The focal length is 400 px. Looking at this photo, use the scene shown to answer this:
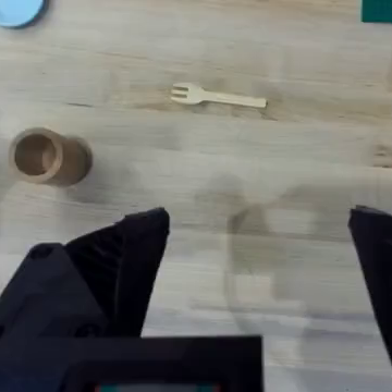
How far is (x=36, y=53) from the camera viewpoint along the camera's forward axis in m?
0.51

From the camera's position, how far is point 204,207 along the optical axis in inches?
18.64

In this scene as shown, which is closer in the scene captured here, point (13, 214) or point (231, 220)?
point (231, 220)

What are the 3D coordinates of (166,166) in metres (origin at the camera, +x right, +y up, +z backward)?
(-0.033, 0.034, -0.482)

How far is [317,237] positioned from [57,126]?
0.34 m

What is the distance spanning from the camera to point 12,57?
1.683ft

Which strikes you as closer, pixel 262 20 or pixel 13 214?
pixel 262 20

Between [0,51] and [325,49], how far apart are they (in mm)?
390

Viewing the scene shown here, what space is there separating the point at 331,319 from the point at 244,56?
33.0 cm

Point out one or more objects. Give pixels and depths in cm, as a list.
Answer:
- fork (216, 98): 47.1 cm
- container (48, 156): 47.4 cm

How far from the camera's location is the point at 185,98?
1.565ft

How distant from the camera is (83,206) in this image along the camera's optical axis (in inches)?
19.43

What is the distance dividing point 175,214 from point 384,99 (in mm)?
286

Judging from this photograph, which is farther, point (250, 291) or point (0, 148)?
point (0, 148)

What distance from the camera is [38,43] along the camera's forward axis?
0.51 metres

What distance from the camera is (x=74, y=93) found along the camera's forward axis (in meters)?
0.50

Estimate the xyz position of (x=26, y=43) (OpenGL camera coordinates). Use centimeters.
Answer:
(-20.0, 18.3, -51.2)

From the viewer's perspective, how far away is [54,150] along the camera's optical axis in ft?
1.53
